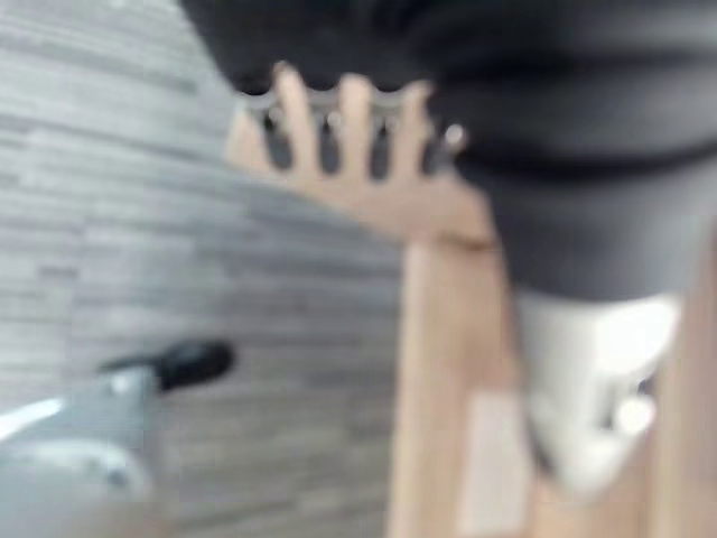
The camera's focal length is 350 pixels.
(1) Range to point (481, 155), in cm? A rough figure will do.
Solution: About 10 cm from the camera.
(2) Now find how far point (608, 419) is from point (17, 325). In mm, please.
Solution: My estimate is 613 mm.
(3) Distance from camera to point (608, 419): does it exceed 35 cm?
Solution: no
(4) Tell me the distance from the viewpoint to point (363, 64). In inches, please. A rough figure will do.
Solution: The depth is 3 in.
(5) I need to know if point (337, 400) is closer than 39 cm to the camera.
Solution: no
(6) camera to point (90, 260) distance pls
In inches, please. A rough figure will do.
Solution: 19 in.
